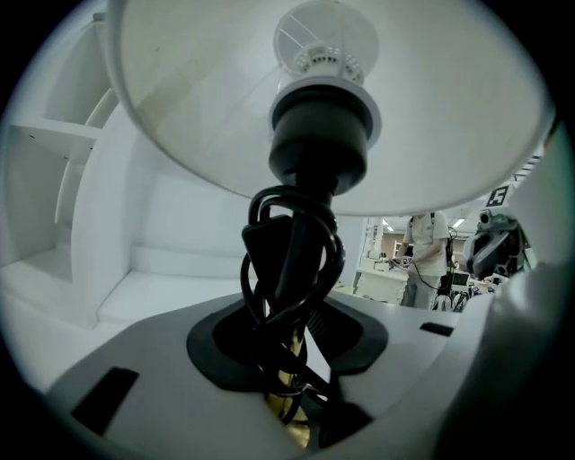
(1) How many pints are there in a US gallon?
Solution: There are eight pints in a US gallon.
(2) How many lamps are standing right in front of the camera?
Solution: Just one.
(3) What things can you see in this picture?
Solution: A lamp with a shade, a bundled cord, white shelves, a person and some equipment in the background.
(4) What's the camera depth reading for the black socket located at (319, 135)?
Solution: approximately 6.0cm
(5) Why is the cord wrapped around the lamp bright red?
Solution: The cord wrapped around the lamp is actually black, not red.
